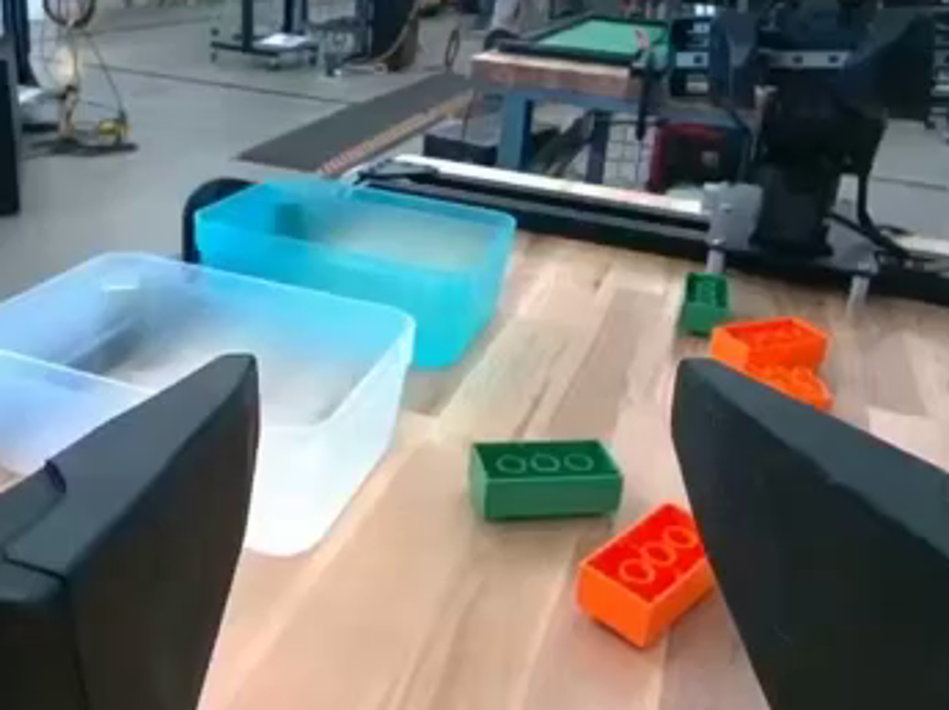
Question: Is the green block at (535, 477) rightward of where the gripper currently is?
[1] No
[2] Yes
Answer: [2]

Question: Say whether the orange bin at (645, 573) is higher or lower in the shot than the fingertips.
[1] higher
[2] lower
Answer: [2]

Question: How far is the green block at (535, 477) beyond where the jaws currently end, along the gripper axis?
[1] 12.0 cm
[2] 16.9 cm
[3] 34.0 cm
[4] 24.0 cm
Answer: [4]

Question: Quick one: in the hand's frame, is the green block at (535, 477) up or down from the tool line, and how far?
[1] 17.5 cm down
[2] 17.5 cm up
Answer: [1]

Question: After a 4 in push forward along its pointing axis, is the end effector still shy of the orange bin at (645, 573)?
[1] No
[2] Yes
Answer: [2]

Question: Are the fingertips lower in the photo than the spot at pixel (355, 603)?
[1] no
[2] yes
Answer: [1]

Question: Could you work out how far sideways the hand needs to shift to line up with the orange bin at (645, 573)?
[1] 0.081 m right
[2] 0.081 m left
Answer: [1]

